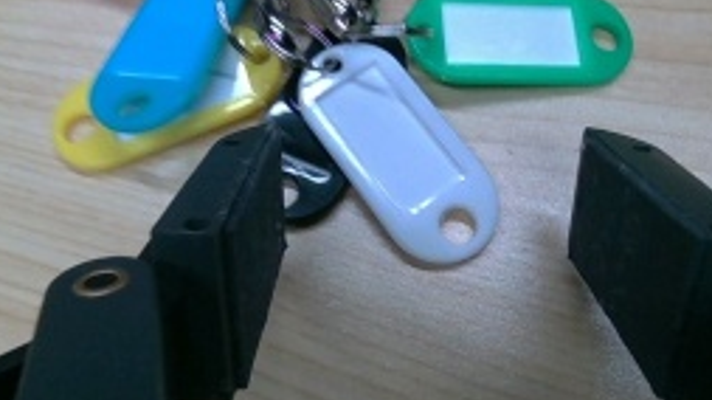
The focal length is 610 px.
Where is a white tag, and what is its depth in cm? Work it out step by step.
Pixel: (417, 176)
Edges: (324, 51), (474, 251)
Span in the image = √((474 − 324)² + (251 − 51)²) = 250 px
Actual span ≈ 4.8 cm
Depth = focal length × actual span ÷ span in the image = 610 × 4.8 ÷ 250 = 11.7 cm
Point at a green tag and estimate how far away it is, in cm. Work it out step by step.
Pixel: (493, 35)
Edges: (412, 38), (631, 38)
Span in the image = 631 − 412 = 219 px
Actual span ≈ 4.8 cm
Depth = focal length × actual span ÷ span in the image = 610 × 4.8 ÷ 219 = 13.4 cm
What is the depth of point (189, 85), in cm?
11.6
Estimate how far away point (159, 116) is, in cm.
11.3
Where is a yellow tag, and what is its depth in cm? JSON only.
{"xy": [97, 150], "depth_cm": 12.1}
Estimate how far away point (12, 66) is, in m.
0.133
